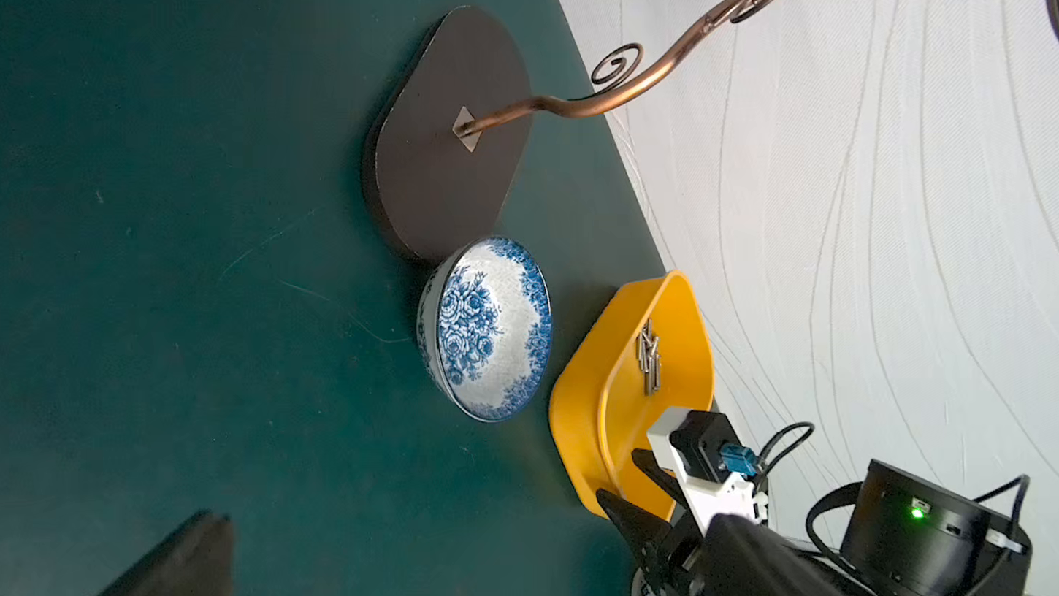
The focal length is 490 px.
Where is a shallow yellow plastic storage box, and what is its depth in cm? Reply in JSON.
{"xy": [591, 435], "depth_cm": 39.7}
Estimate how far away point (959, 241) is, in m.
0.480
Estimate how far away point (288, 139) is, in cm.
29.1
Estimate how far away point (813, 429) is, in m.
0.673
